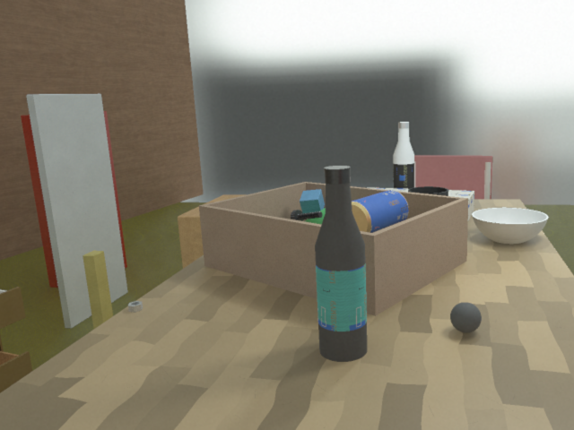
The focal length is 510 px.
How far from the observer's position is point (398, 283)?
76.6 cm

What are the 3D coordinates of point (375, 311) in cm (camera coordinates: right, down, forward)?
(12.7, 13.9, 72.8)

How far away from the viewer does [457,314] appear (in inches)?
25.52

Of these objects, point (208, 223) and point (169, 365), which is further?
point (208, 223)

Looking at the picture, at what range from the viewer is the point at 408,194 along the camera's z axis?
98.5 centimetres

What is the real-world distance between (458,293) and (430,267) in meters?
0.07

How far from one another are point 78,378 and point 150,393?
104mm

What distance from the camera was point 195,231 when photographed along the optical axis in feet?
7.97

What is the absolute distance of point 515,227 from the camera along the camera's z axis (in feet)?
3.20

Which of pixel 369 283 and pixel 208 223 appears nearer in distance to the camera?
pixel 369 283

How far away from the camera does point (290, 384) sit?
57.1 centimetres

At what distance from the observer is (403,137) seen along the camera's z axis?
1.43 meters

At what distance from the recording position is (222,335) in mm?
704

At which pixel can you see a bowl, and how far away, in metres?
(509, 230), 0.983 metres

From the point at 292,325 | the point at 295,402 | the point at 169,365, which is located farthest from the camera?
the point at 292,325

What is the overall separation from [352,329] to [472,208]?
2.646ft

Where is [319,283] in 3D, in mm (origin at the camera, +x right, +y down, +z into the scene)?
(39, 81, 605)

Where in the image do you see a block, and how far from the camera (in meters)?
(311, 201), 1.062 meters

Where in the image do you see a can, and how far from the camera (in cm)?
[379, 210], 82.2 cm

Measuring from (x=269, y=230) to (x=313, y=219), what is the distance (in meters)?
0.16

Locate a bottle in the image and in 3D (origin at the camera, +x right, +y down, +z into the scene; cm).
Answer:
[341, 273], at (6.3, 6.8, 58.5)
